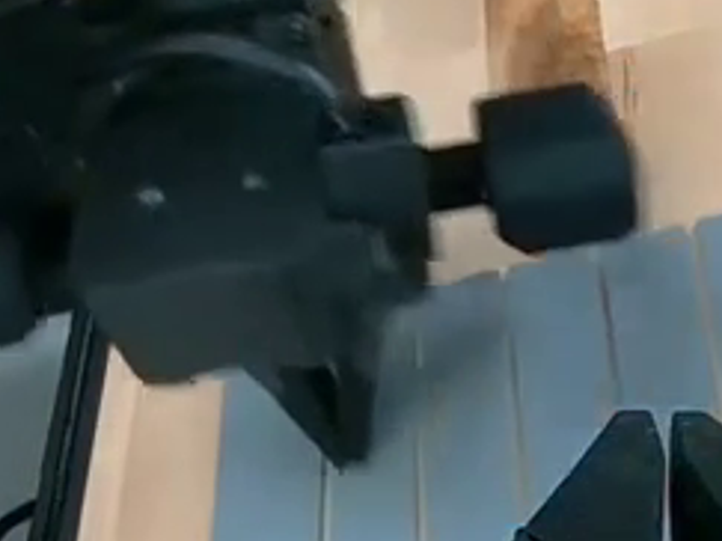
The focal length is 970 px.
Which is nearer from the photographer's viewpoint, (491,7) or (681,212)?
(681,212)

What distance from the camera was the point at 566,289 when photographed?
30.9cm

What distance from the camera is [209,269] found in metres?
0.197

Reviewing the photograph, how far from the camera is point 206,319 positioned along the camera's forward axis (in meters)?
0.207

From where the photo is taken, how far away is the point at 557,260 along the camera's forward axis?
0.316 m

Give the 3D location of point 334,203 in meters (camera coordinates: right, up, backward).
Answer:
(-0.004, 0.013, -0.198)

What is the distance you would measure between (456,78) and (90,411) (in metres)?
0.183

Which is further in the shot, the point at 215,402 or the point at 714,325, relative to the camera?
the point at 215,402

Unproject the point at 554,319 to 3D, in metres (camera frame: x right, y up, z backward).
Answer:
(0.062, -0.016, -0.305)

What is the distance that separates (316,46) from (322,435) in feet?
0.412

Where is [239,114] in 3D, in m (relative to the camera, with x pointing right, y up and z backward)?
(-0.024, 0.033, -0.216)

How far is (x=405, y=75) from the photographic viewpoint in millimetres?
392

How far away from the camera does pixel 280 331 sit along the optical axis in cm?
21.0

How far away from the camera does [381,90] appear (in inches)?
15.51

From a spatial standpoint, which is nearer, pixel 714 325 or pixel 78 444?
pixel 714 325

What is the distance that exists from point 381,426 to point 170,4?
0.150m

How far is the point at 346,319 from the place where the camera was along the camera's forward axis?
0.213m

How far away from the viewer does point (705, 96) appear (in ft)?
1.050

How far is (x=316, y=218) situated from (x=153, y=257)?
3.2 centimetres
